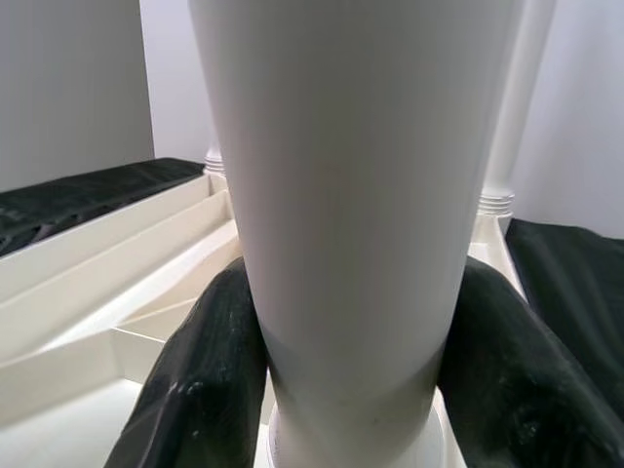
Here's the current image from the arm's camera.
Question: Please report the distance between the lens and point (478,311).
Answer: 0.063 metres

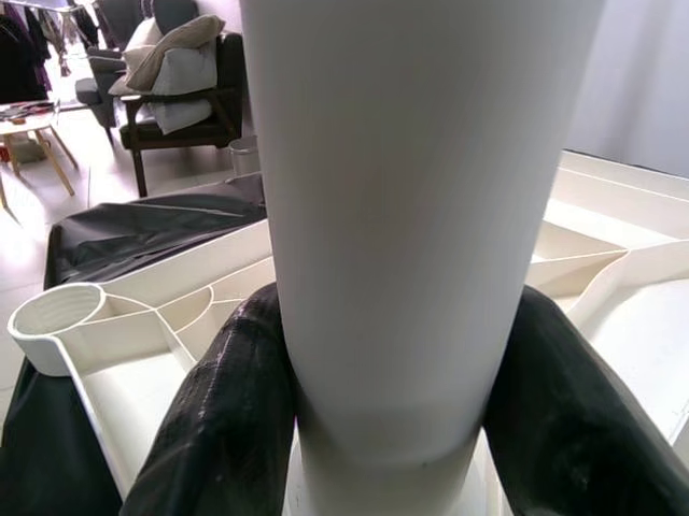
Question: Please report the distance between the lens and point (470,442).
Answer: 0.076 metres

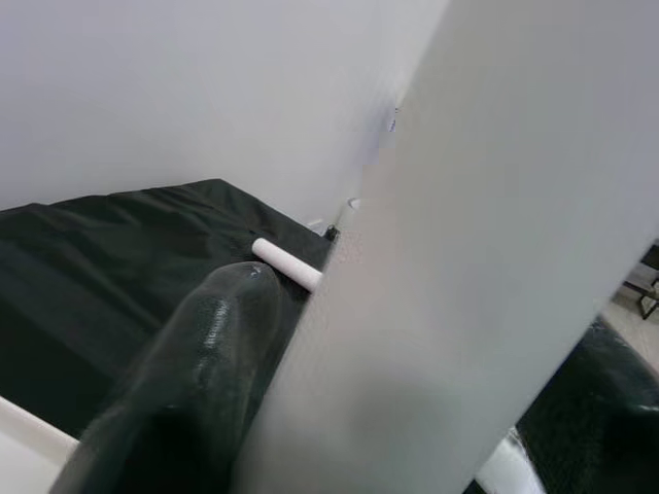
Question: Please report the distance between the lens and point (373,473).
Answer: 0.061 metres

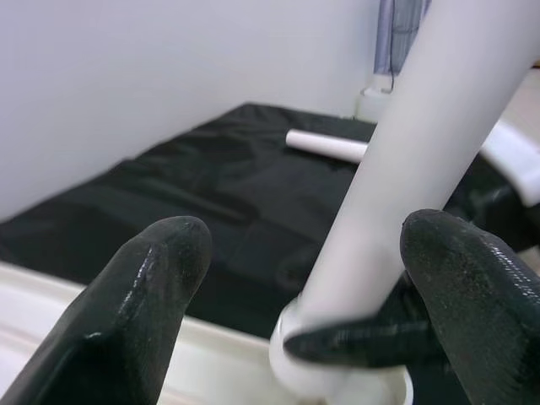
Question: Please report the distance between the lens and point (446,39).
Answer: 0.105 metres

